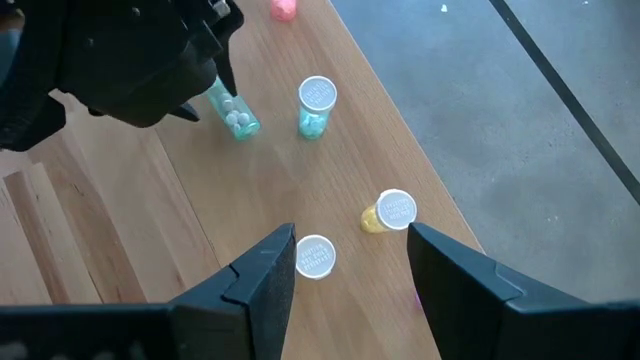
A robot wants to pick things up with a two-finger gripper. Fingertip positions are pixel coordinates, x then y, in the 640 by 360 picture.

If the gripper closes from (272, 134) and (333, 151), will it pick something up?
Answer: No

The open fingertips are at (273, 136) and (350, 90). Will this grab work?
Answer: Yes

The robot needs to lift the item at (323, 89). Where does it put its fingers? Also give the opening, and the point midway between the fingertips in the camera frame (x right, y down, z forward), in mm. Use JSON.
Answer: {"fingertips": [[283, 104], [343, 119]], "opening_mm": 48, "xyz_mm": [-10, -52, 251]}

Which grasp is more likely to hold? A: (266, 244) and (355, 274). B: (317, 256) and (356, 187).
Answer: A

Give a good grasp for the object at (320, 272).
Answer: [[283, 256], [342, 255]]

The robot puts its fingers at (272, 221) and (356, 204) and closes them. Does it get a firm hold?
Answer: No

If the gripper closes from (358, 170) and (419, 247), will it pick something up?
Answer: Yes

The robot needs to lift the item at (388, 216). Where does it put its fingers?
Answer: [[368, 184], [395, 244]]

